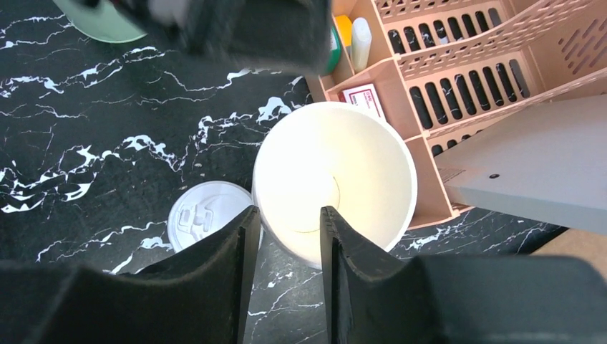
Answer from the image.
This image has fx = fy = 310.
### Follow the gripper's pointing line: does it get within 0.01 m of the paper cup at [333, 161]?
No

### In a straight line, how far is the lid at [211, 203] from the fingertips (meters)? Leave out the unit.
0.169

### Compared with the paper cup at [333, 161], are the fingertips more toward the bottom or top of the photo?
Bottom

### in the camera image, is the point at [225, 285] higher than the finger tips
No

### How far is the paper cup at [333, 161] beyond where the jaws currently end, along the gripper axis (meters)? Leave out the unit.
0.049

